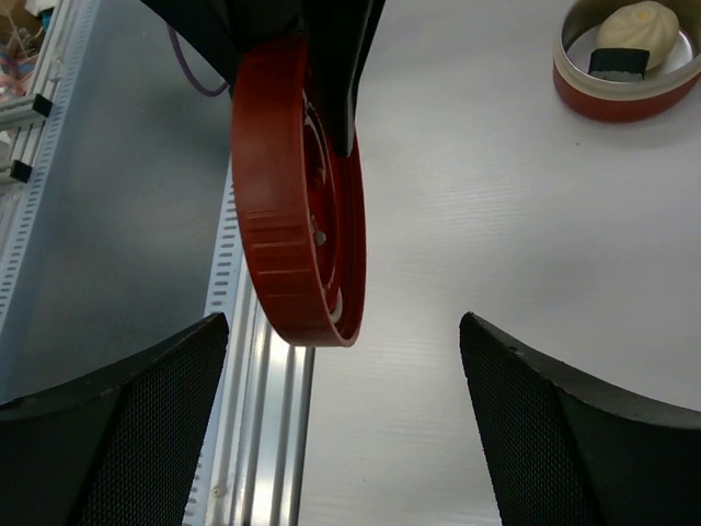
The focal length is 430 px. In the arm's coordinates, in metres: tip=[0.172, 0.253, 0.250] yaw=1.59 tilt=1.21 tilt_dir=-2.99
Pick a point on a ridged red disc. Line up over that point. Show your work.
Ridged red disc: at (298, 194)
Spot straight below the gripper: (339, 325)
Offset right in the picture ≈ 0.006 m, ignoring height (the point only appears left of the landing spot because of the viewpoint)
Offset up in the picture ≈ 0.025 m
Picture right, in the arm's axes = (cos(yaw), sin(yaw)) = (cos(1.59), sin(1.59)) = (-0.019, 1.000)
Picture up, in the arm's axes = (-sin(yaw), cos(yaw)) = (-1.000, -0.019)
Move = offset right × picture right + offset up × picture up = 0.006 × (-0.019, 1.000) + 0.025 × (-1.000, -0.019) = (-0.025, 0.006) m
Target = tip + move = (0.172, 0.253) + (-0.025, 0.006) = (0.147, 0.259) m
Distance to move = √((-0.025)² + 0.006²) = 0.026 m
Lined up already (within 0.02 m)? 0.026 ≥ 0.02, so no
